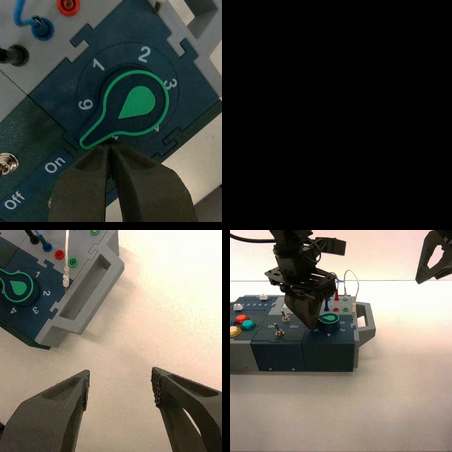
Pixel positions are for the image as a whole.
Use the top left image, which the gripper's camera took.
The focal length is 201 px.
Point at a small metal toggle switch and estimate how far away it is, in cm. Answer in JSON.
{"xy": [3, 168], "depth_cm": 14.6}
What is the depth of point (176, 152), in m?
0.266
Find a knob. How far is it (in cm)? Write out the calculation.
Location: (136, 104)
Opposite edges: (103, 104), (156, 127)
Size in the image = √((156 - 103)² + (127 - 104)²) = 58 px
Physical size ≈ 3.8 cm
Depth = focal length × physical size / size in the image = 201 × 3.8 / 58 = 13.2 cm
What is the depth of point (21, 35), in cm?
12.9
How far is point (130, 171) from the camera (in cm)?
8.6
